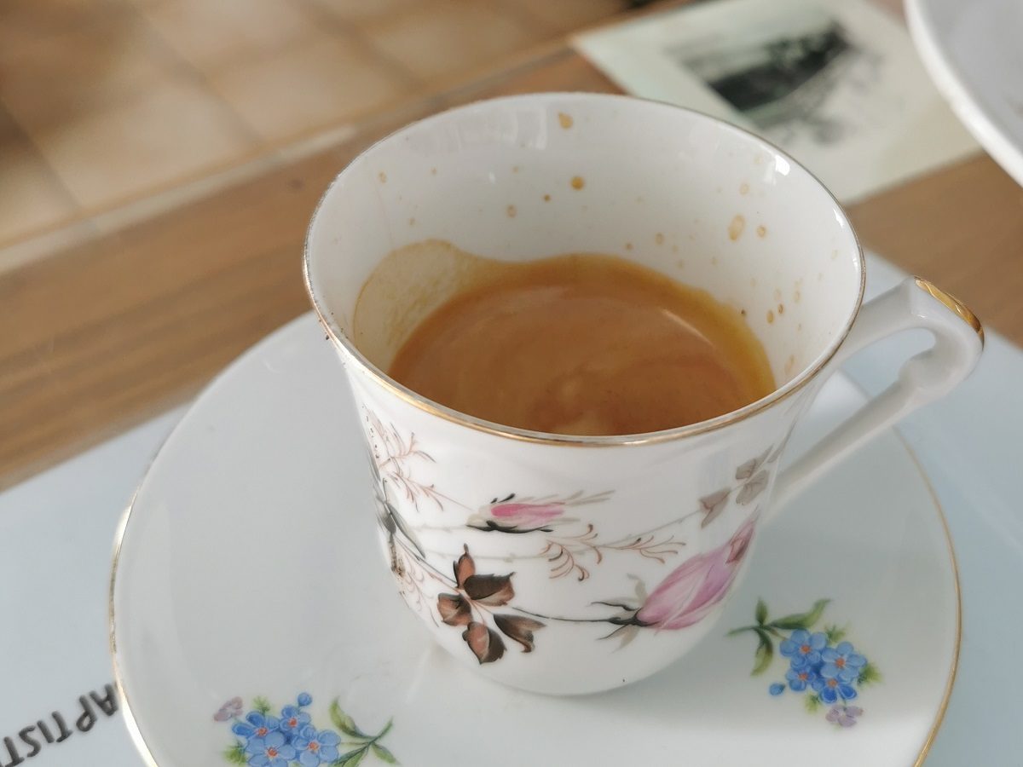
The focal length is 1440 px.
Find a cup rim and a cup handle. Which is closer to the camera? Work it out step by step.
Cup rim: at (576, 439), depth ~ 15.7 cm
Cup handle: at (910, 375), depth ~ 18.3 cm
Comparison: 15.7 < 18.3
Closer to the camera: cup rim
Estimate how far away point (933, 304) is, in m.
0.173
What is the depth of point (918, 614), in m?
0.193
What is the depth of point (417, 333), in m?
0.235
